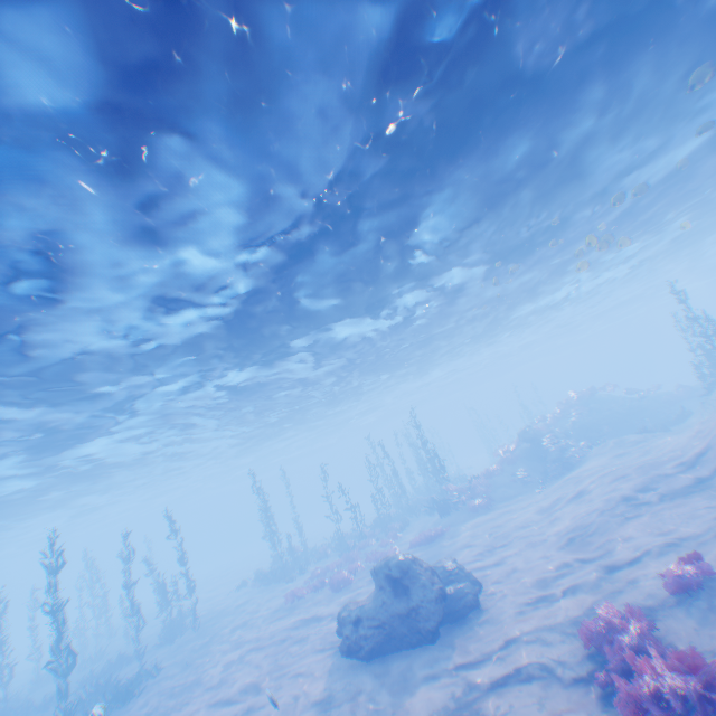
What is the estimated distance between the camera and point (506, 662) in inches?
342

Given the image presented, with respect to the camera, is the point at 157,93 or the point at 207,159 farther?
the point at 207,159

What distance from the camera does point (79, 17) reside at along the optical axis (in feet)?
16.9

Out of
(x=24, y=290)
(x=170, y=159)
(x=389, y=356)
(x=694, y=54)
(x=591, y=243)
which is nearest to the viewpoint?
(x=170, y=159)

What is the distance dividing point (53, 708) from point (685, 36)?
3775 centimetres

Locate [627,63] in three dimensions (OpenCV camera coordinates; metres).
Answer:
(7.32, -8.02, 9.74)

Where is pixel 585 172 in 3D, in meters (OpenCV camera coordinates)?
(9.02, -7.34, 14.19)

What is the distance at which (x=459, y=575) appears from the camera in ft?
42.9

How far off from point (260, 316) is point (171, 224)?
627cm

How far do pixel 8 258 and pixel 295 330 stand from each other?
35.4 feet

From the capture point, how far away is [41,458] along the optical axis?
69.2 feet

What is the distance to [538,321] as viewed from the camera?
128 ft

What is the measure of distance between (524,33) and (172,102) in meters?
7.56

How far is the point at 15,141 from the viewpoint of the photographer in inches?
245

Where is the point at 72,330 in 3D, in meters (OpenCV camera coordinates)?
(-9.14, -0.88, 11.45)

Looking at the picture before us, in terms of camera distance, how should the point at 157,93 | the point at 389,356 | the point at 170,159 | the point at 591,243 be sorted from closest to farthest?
the point at 157,93 → the point at 170,159 → the point at 591,243 → the point at 389,356

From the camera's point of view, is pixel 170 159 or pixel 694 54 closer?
pixel 170 159

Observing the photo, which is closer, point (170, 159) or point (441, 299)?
point (170, 159)

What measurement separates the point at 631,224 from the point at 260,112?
23.5m

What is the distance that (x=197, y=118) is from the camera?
6.98m

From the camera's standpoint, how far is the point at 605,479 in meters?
15.9

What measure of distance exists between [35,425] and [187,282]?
1243 cm

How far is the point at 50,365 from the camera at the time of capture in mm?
12773
